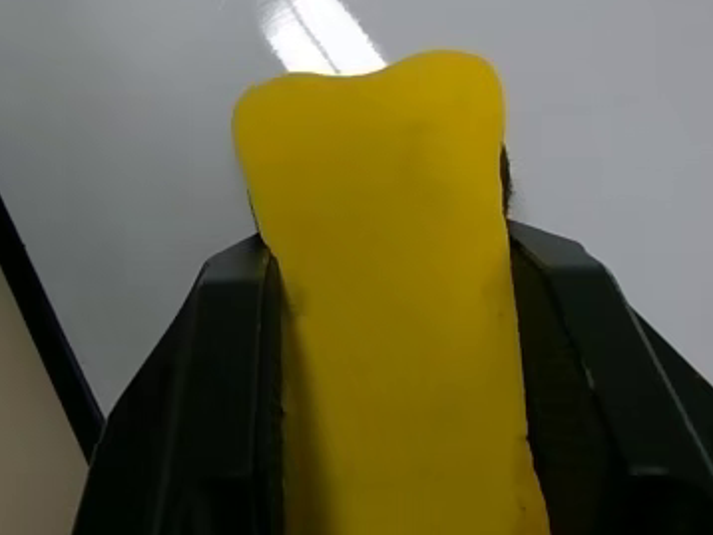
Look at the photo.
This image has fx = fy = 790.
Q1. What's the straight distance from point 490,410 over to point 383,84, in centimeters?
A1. My estimate is 4.1 cm.

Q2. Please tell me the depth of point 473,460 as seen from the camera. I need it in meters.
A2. That's 0.083 m.

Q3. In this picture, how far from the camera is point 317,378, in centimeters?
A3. Approximately 8.7 cm.

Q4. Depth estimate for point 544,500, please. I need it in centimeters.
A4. 8.2 cm or so.

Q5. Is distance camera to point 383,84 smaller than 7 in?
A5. Yes

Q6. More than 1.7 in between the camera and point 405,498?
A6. Yes

